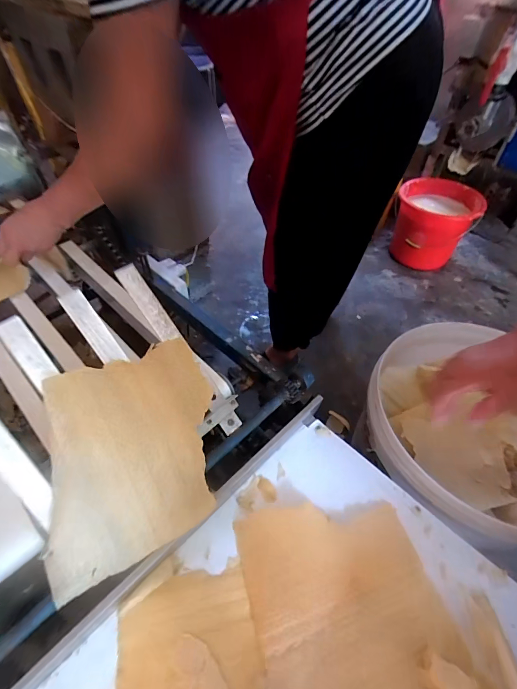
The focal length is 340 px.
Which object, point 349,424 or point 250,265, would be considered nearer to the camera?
point 349,424

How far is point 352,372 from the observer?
1152 millimetres

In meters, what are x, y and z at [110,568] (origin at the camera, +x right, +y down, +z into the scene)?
(-0.183, 0.277, 0.420)

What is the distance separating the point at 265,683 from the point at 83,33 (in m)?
1.022

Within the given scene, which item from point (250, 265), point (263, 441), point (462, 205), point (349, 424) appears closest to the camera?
point (263, 441)

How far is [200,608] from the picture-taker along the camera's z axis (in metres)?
0.475

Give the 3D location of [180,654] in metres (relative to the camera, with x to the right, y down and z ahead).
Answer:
(-0.102, 0.405, 0.444)

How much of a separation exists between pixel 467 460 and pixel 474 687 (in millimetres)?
371

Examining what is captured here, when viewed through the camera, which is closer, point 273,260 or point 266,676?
point 266,676

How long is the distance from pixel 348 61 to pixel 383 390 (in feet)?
1.842

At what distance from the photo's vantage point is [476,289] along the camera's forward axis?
56.53 inches

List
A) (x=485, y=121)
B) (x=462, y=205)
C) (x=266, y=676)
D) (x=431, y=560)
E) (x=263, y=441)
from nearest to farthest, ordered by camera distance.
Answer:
(x=266, y=676) < (x=431, y=560) < (x=263, y=441) < (x=485, y=121) < (x=462, y=205)

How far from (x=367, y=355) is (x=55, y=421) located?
3.238 ft

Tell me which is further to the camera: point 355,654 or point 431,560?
point 431,560

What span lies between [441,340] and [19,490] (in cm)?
85.8

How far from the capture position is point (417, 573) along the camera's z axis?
19.96 inches

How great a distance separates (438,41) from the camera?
526 mm

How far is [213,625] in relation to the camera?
463mm

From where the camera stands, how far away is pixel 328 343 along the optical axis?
123.3 cm

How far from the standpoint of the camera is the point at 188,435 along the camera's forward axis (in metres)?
0.476

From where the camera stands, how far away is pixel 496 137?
119.2 cm

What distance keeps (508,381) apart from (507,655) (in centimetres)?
36.3

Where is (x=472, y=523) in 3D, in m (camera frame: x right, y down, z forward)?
(0.354, 0.296, 0.563)
